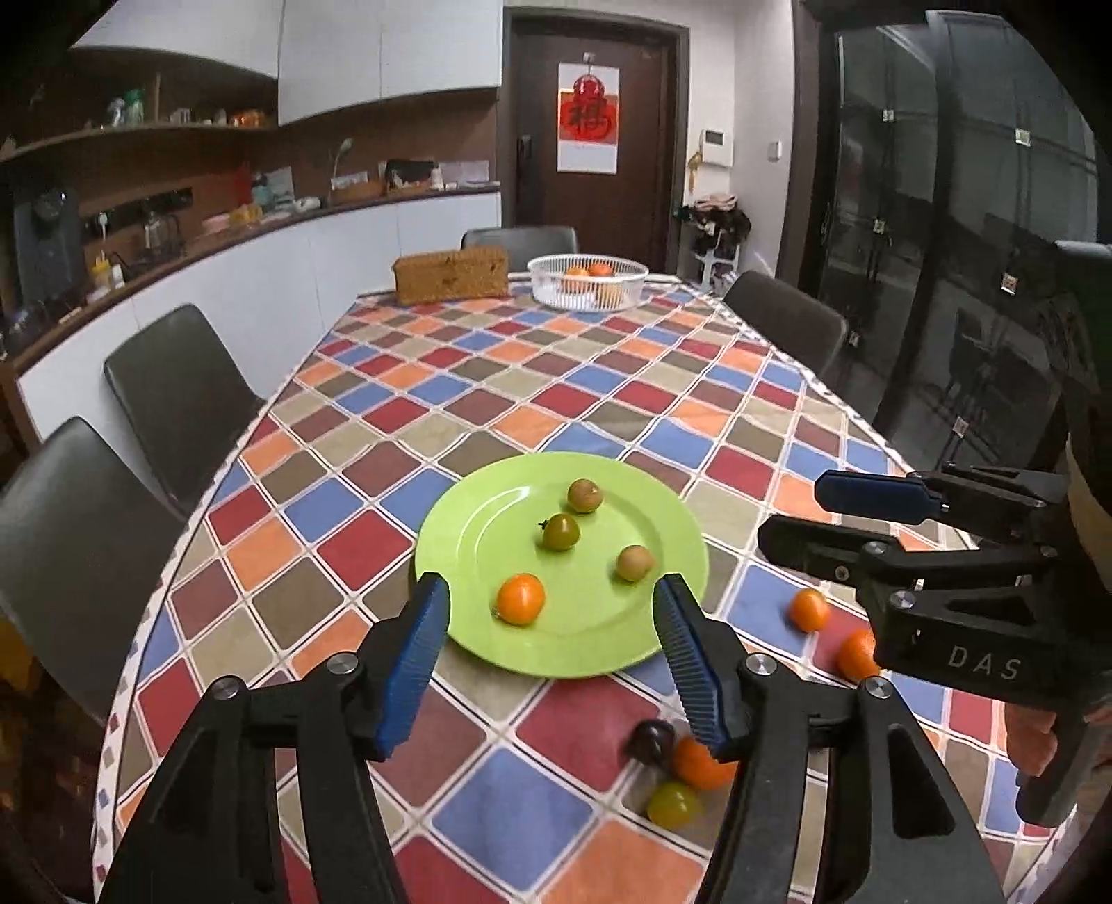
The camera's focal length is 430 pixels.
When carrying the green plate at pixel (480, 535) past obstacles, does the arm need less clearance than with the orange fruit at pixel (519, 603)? No.
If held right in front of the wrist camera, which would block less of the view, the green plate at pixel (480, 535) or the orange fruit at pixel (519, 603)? The orange fruit.
